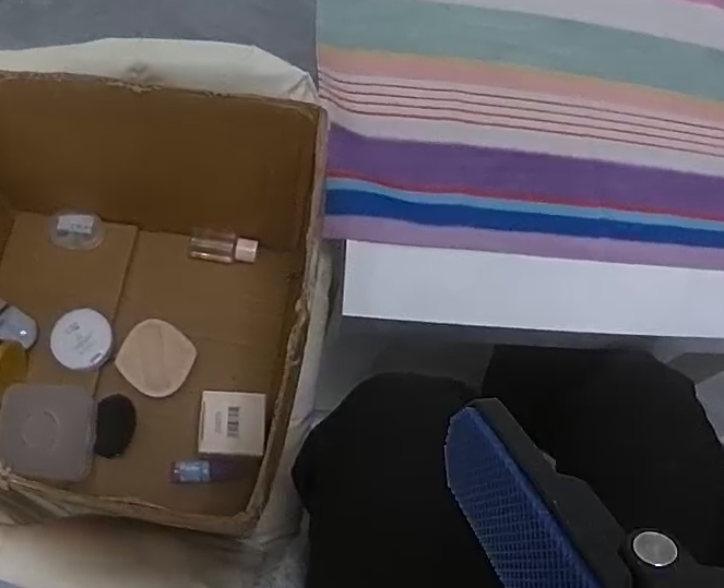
pixel (494, 121) z-depth (cm) = 66.2
the box at pixel (138, 122) z-depth (cm) = 47.0
pixel (55, 419) z-depth (cm) = 50.5
